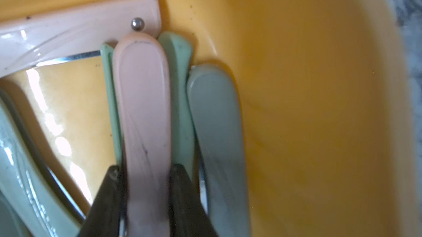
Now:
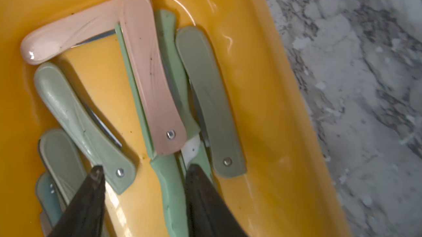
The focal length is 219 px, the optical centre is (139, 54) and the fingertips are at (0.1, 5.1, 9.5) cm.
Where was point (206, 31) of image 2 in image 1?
[234, 78]
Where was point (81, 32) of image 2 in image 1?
[43, 49]
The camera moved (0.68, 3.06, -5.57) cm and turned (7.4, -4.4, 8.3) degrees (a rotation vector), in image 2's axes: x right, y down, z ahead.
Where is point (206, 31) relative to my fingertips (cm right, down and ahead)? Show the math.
Match in image 1: (234, 78)
Lens distortion: small
Corrected for the turn = (234, 78) rotated by (-7.4, 4.4, -8.3) degrees = (262, 92)
Parallax in y = 92 - 31 = 61 px
Pixels from centre = 92 - 54 = 38 px
Depth = (focal length * move down - pixels from centre * move ahead) / parallax = (219 * 3.06 - 38 * (-5.57)) / 61 = (670.14 - (-211.66)) / 61 = 881.8 / 61 = 14.5 cm
Right of the camera = (x - centre x) * depth / focal length = (206 - 139) * 14.5 / 219 = 4.4 cm
Down from the camera = (y - centre y) * depth / focal length = (31 - 54) * 14.5 / 219 = -1.5 cm
From the fingertips = (right, down, depth) - fingertips = (4.4, -1.5, 14.5) - (0.1, 5.1, 9.5) = (4.3, -6.6, 5.0) cm
Would closing now pinch that exact spot? no
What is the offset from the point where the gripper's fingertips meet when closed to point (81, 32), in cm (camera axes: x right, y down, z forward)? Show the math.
Match in image 1: (43, 49)
Lens distortion: small
Corrected for the turn = (43, 49) rotated by (-7.4, 4.4, -8.3) degrees = (64, 89)
Parallax in y = 89 - 32 = 57 px
Pixels from centre = 89 - 54 = 35 px
Depth = (focal length * move down - pixels from centre * move ahead) / parallax = (219 * 3.06 - 35 * (-5.57)) / 57 = (670.14 - (-194.95)) / 57 = 865.09 / 57 = 15.2 cm
Right of the camera = (x - centre x) * depth / focal length = (81 - 139) * 15.2 / 219 = -4.0 cm
Down from the camera = (y - centre y) * depth / focal length = (32 - 54) * 15.2 / 219 = -1.5 cm
From the fingertips = (right, down, depth) - fingertips = (-4.0, -1.5, 15.2) - (0.1, 5.1, 9.5) = (-4.1, -6.6, 5.7) cm
Would closing now pinch that exact spot? no
